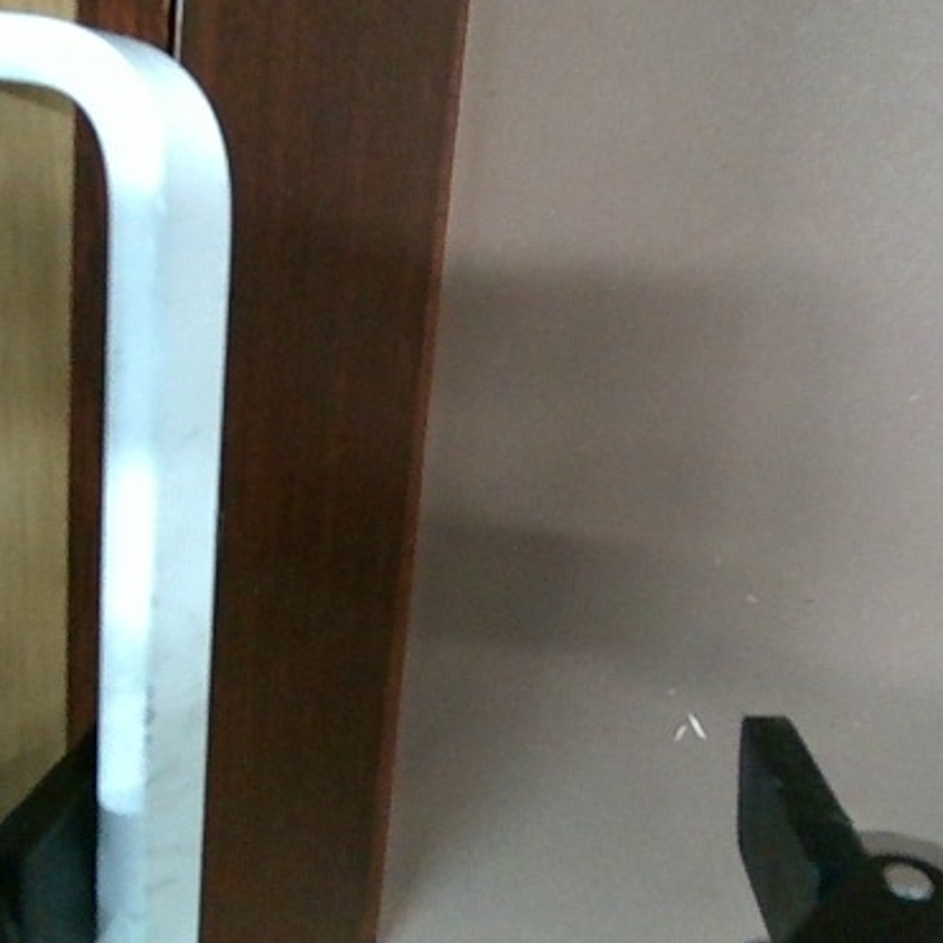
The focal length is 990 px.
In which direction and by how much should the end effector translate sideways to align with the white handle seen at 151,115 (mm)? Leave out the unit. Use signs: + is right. -26
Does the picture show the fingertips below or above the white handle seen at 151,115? below
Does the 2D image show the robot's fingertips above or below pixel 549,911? above
